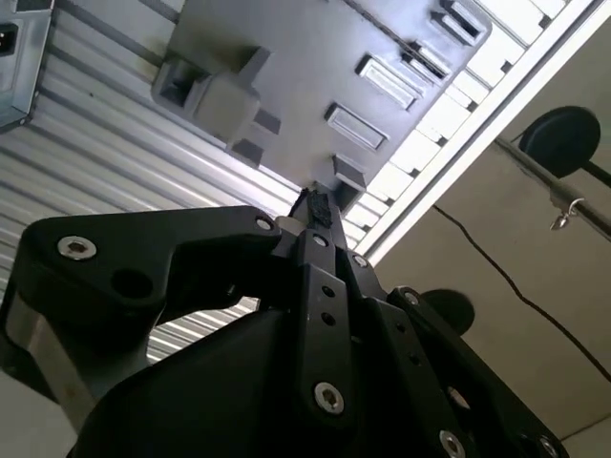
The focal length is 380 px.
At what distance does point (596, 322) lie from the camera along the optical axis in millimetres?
1641

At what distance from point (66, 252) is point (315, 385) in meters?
0.050

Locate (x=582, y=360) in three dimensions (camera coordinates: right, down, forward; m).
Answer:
(1.325, 0.628, 1.778)

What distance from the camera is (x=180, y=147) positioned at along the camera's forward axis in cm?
36.4

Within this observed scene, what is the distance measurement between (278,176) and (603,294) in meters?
1.749

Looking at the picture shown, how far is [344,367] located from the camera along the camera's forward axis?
7.2cm

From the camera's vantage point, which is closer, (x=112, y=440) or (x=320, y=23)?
(x=112, y=440)

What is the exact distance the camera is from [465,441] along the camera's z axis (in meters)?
0.067

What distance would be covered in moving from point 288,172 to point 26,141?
0.835 feet

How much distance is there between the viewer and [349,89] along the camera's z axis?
325 mm

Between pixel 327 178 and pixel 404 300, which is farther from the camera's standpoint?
pixel 327 178

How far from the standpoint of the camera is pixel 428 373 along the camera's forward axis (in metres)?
0.080

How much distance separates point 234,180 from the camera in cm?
38.4

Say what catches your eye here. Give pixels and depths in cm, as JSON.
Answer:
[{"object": "grey plastic tray", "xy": [305, 57], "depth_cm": 31.2}]

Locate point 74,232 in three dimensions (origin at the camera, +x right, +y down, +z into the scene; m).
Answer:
(-0.044, 0.001, 0.072)

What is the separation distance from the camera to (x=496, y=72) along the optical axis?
12.78 inches

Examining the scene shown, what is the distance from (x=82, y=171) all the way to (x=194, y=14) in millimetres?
194

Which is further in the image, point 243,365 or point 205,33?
point 205,33
